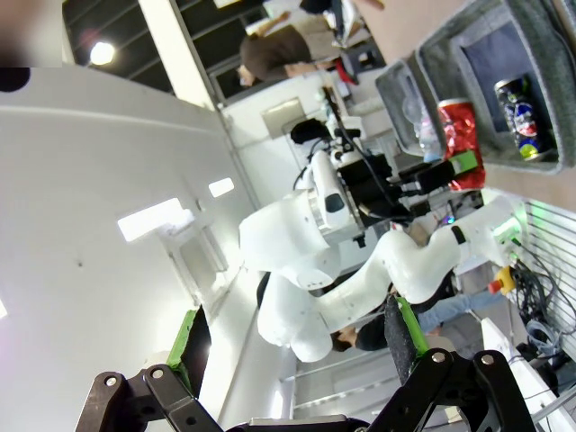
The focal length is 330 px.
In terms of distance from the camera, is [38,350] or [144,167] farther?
[144,167]

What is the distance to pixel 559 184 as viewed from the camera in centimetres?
35.8

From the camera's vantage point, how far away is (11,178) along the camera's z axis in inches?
56.74

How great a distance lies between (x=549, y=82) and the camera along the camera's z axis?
0.772ft

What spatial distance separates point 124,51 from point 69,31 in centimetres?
115.2

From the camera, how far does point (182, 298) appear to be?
266.5 cm

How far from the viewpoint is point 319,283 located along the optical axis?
493mm

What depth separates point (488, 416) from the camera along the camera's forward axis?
0.07 meters

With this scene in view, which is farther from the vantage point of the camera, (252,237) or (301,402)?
(301,402)

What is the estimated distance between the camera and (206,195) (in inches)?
164.29

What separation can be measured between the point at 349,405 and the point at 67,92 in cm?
431.7

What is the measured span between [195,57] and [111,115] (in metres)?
2.79

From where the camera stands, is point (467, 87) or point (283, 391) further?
point (283, 391)

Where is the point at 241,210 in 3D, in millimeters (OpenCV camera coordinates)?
(-717, -207, 5253)

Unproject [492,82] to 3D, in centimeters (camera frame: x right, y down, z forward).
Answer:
(33.0, -22.5, 41.9)

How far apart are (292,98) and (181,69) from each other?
215.3 cm

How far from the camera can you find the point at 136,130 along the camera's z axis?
3.18 metres
